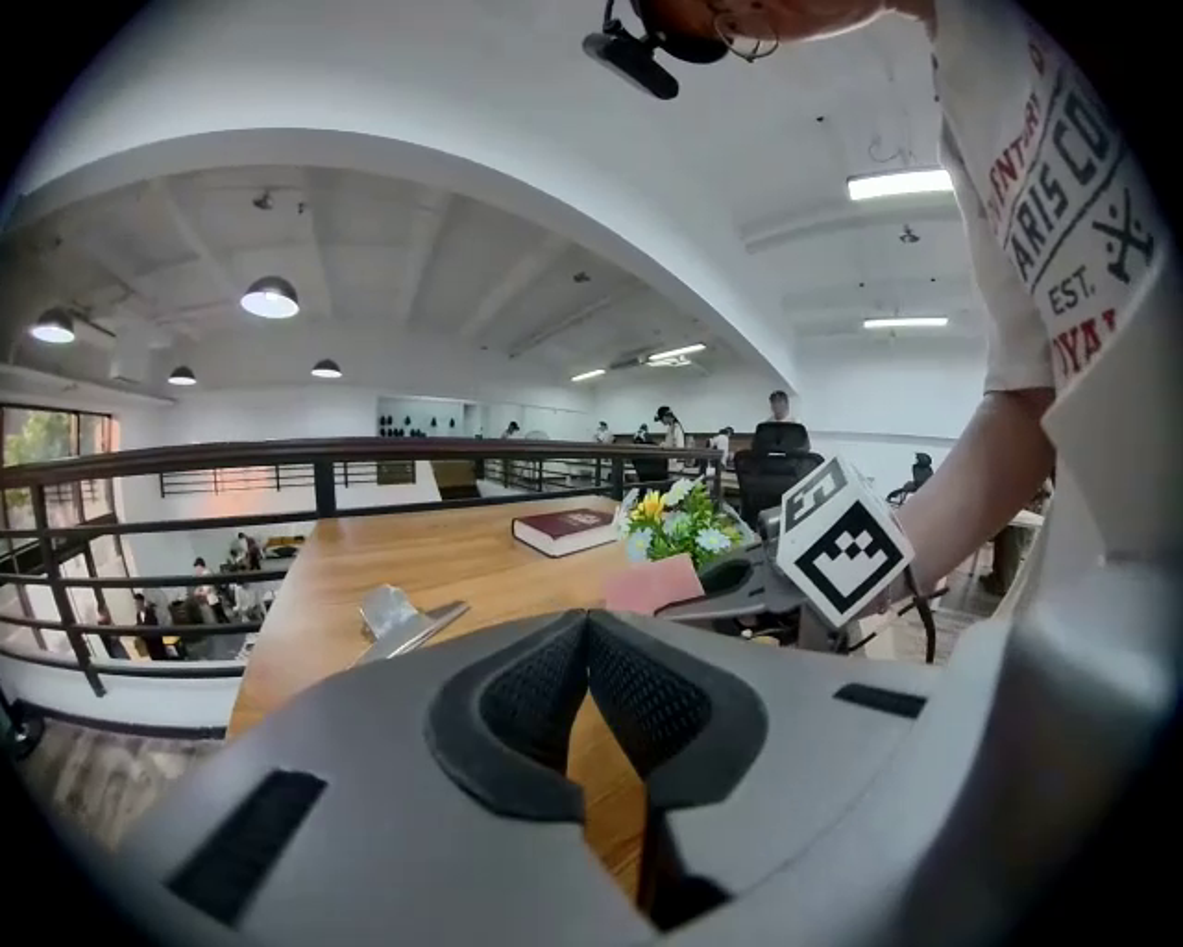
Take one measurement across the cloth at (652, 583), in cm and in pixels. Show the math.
Physical size: about 8.4 cm
Endpoints: (605, 601), (694, 569)
Apparent size = sqrt((694 - 605)^2 + (601 - 569)^2) = 95 px
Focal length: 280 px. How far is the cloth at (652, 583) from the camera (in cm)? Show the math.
Distance from the camera = focal length * physical size / apparent size = 280 * 8.4 / 95 = 24.8 cm
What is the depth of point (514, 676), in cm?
6.5
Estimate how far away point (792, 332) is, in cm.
387.6
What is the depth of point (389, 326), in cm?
424.4
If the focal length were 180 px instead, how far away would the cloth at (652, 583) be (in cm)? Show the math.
Distance from the camera = focal length * physical size / apparent size = 180 * 8.4 / 95 = 15.9 cm
